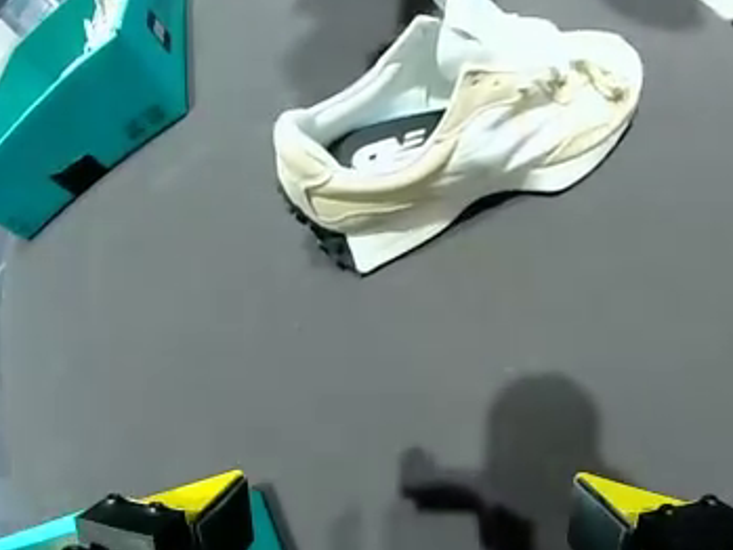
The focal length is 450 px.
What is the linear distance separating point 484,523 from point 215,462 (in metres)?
0.198

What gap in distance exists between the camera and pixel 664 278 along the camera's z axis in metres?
0.256

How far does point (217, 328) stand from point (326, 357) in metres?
0.099

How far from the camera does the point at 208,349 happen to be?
1.097ft

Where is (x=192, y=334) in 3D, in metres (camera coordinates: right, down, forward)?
(-0.144, 0.046, 0.344)

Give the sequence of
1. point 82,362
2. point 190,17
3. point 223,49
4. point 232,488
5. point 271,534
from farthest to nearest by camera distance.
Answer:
point 190,17 → point 223,49 → point 82,362 → point 271,534 → point 232,488

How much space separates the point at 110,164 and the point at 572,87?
19.15 inches

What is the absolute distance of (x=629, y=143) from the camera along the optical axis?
30.0 cm

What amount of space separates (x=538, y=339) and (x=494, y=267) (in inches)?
2.28

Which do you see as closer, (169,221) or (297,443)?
(297,443)

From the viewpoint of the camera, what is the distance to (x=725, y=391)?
8.51 inches

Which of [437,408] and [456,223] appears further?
[456,223]

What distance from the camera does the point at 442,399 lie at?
272 millimetres

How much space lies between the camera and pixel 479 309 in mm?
287

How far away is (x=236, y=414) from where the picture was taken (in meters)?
0.308

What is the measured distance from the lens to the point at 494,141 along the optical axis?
9.88 inches

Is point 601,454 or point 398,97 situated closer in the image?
point 601,454

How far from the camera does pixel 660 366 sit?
0.238m

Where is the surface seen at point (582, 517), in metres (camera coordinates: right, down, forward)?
(0.048, 0.054, 0.080)

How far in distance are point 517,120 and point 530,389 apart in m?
0.169

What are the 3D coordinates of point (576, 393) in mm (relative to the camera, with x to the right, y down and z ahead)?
(130, 73, 249)

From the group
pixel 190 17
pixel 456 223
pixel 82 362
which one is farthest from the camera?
pixel 190 17

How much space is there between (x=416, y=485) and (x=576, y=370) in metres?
0.126
